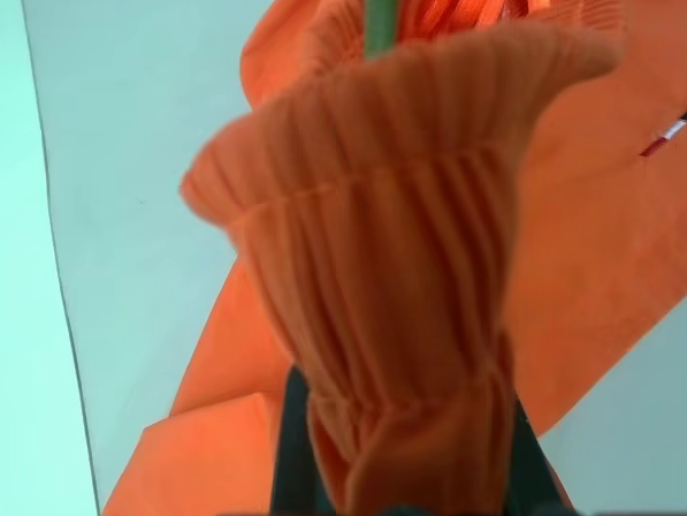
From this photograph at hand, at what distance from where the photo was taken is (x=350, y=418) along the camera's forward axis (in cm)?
7.4

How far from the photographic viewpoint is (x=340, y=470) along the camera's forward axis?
0.071m

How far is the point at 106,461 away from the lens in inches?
11.51

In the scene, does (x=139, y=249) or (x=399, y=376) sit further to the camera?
(x=139, y=249)

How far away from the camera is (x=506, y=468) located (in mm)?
69

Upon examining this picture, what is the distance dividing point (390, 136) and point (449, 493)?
56 mm

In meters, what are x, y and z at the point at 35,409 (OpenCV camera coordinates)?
(-0.232, 0.114, 0.330)

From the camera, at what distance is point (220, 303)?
20.4 centimetres

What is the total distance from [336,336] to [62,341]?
1.118 ft

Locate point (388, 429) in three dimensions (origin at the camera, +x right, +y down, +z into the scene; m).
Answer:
(0.007, 0.027, 0.070)

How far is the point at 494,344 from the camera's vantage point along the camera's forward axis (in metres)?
0.075

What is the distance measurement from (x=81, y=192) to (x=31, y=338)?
4.88 inches

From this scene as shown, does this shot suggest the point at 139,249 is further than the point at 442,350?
Yes

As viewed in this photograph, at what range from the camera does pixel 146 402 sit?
0.292 metres

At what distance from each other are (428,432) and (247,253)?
4.3 cm

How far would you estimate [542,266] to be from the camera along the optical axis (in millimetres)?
167

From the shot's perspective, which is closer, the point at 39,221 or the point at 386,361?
the point at 386,361

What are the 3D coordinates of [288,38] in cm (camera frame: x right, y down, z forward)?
(-2.1, -8.4, 17.2)

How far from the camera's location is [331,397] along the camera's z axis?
7.6 cm

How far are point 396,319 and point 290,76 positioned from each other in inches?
5.08

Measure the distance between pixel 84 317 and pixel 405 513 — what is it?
344 mm
